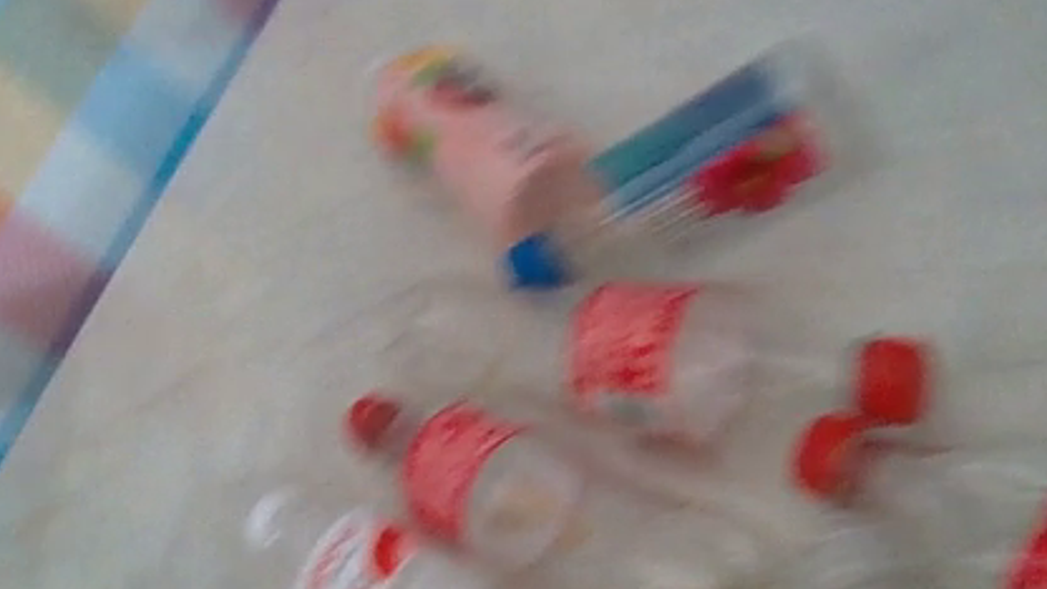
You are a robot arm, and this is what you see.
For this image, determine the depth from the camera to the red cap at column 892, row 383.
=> I'd estimate 32.8 centimeters.
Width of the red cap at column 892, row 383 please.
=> I'd estimate 2.5 centimeters.
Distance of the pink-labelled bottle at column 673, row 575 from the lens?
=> It's 33.1 centimeters away.
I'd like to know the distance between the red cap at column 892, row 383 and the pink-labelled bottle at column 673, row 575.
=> Approximately 9.7 centimeters.
